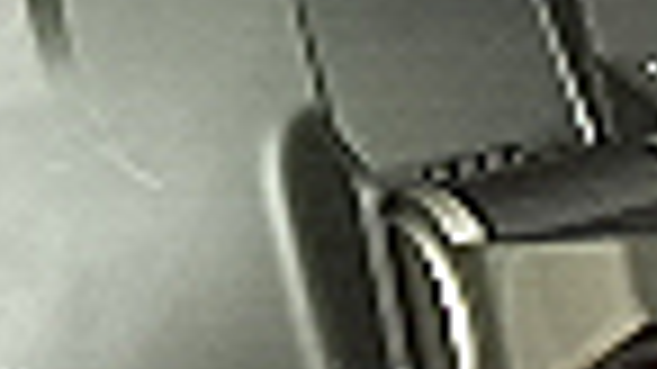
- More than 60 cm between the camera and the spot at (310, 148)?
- No
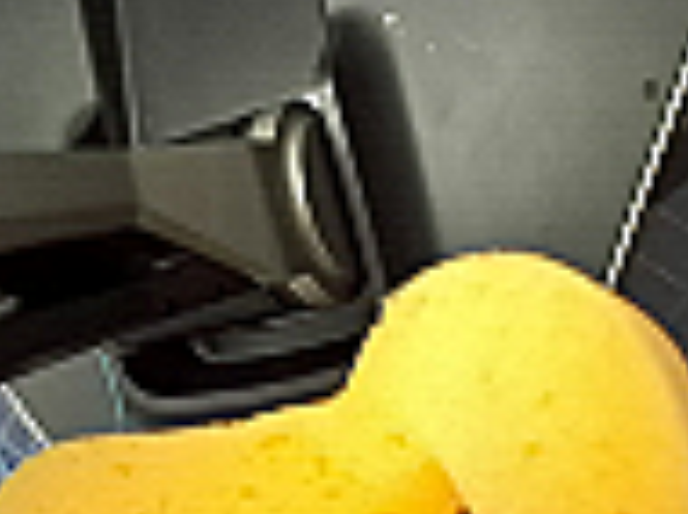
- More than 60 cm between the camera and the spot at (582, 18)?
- No
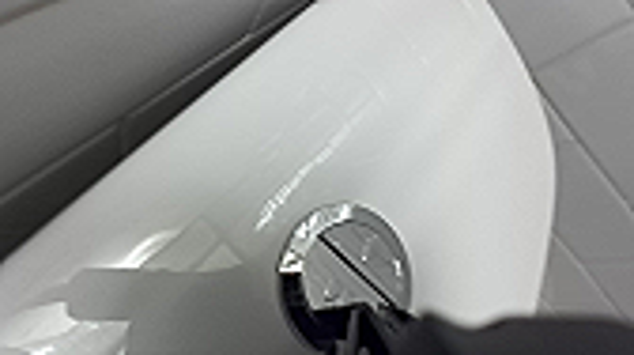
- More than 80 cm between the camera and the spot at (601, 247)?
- No
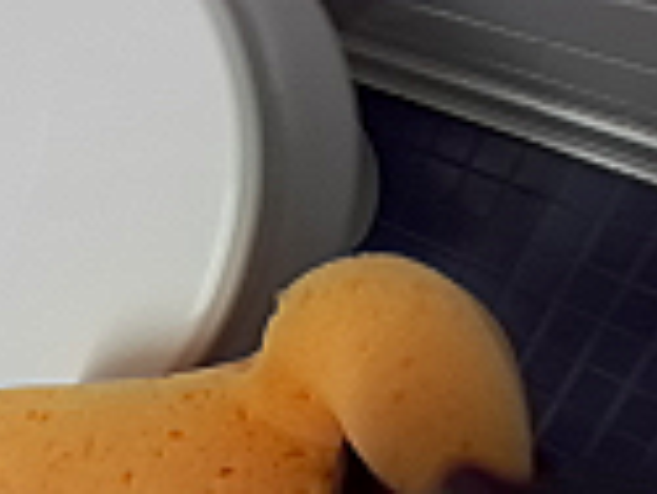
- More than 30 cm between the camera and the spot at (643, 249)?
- Yes
